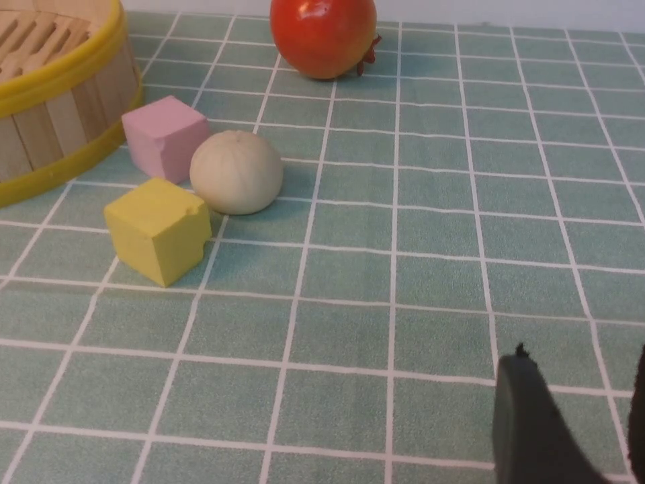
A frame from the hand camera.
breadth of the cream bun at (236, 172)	5 centimetres.
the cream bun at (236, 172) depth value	33 centimetres.
